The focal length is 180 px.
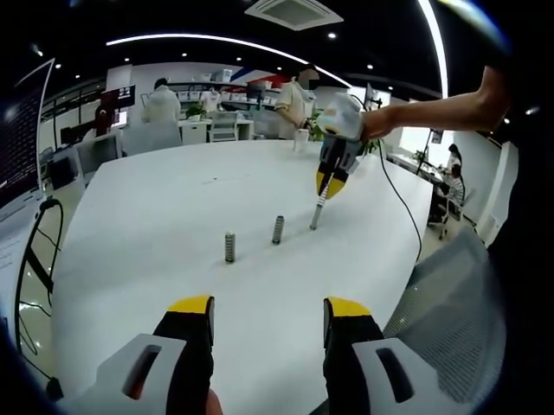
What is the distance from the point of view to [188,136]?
8.337 feet

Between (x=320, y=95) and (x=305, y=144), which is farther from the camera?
(x=320, y=95)

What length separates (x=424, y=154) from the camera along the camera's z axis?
202.0 centimetres

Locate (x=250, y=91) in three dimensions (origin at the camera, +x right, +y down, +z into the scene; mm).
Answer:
(-499, -2866, 3482)

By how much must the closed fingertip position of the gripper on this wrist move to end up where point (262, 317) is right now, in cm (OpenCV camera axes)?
(-1.6, 7.6, 9.8)

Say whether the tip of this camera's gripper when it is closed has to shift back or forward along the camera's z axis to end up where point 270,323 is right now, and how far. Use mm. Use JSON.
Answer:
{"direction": "forward", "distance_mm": 92}

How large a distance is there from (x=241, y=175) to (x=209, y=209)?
248 millimetres

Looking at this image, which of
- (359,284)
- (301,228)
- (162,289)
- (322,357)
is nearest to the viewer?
(322,357)

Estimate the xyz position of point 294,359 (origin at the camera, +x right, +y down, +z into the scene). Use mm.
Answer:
(27, 170, 167)

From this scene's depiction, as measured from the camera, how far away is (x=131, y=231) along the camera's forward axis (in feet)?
1.001

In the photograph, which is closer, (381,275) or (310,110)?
(381,275)

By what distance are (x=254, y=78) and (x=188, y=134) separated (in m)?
3.982

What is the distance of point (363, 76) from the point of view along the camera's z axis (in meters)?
3.828

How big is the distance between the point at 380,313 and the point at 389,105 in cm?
38.8

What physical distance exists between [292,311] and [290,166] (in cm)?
66.7

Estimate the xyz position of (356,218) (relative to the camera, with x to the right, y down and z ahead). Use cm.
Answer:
(23.2, 0.7, 47.0)

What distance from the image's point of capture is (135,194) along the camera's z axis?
435mm

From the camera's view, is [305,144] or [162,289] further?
[305,144]

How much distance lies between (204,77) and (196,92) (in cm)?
57.9

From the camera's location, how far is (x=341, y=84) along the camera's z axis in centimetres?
479.4

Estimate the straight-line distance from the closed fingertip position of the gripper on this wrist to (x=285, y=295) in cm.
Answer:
14.6

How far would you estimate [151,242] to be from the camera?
11.52 inches

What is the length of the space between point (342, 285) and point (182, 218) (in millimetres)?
349

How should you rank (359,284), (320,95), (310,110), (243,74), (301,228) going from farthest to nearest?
1. (320,95)
2. (243,74)
3. (310,110)
4. (301,228)
5. (359,284)

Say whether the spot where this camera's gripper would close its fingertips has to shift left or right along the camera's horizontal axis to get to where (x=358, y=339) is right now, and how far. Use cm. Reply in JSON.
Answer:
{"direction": "right", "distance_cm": 3.4}

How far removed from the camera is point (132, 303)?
7.21 inches

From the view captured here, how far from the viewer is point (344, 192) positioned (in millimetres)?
615
